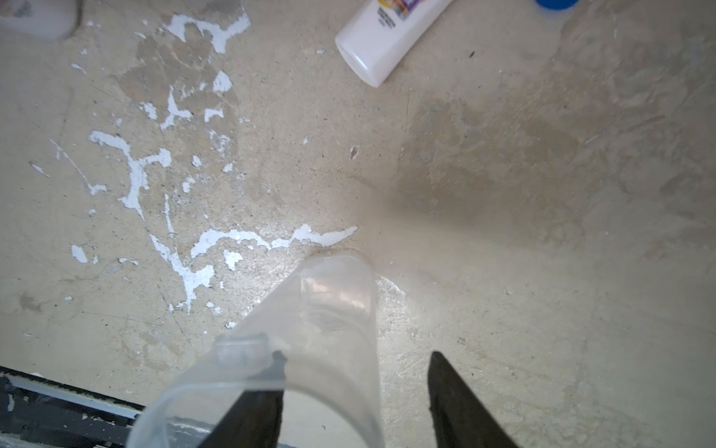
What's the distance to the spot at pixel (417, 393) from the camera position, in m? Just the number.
0.217

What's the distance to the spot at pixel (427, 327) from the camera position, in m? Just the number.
0.208

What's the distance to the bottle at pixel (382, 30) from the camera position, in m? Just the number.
0.156

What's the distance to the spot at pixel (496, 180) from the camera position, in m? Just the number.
0.188

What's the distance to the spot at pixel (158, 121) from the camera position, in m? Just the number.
0.199

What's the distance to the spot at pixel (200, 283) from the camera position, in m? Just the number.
0.217

